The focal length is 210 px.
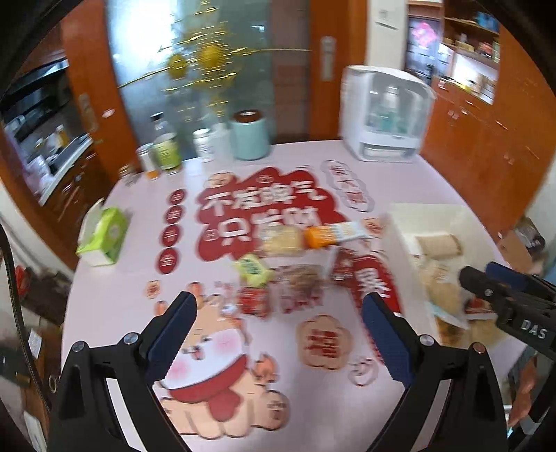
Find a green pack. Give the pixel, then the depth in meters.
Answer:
(254,269), 0.360 meters

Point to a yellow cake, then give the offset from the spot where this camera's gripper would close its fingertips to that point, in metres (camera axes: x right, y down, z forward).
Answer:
(280, 240), offset (0.007, -0.026, 0.253)

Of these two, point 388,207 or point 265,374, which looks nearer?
point 265,374

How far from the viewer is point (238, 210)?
0.475 m

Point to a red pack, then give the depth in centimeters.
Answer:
(255, 299), 31.1 centimeters

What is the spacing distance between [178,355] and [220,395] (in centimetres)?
9.3

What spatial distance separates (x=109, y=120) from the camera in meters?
0.459

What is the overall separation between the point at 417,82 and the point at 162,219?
79.9 centimetres

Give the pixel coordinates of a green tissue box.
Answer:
(104,236)

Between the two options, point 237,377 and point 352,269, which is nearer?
point 237,377

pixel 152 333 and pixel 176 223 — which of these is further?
pixel 176 223

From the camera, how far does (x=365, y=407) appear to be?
0.713 ft

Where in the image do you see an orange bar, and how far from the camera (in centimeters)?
[330, 235], 39.9 centimeters

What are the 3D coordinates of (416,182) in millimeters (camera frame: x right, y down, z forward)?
(428, -165, 540)

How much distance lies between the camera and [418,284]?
25.9cm

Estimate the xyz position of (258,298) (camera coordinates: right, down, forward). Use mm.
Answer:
(-28, 95, 313)

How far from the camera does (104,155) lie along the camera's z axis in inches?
21.75

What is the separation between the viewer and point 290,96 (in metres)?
0.596

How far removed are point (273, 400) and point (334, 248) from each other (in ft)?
0.923

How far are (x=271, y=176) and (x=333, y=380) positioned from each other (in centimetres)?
48.8

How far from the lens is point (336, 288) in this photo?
349 millimetres

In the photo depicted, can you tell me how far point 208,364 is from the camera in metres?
0.272
